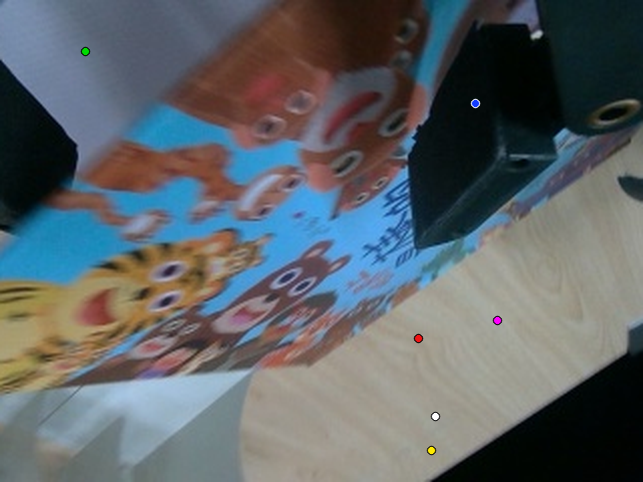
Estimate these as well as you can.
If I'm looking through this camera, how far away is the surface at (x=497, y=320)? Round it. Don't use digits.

Thirty-seven centimetres.

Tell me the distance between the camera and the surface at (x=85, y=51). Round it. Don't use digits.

Seventeen centimetres.

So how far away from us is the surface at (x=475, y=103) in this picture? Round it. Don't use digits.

Seven centimetres.

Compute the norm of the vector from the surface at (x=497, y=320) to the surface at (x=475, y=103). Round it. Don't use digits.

Thirty-three centimetres.

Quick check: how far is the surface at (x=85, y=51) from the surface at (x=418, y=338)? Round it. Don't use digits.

Twenty-nine centimetres.

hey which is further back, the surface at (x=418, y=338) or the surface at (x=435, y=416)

The surface at (x=435, y=416).

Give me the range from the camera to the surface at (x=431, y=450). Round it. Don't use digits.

Forty-six centimetres.

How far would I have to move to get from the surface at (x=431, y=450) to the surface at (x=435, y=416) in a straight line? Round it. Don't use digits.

Six centimetres.

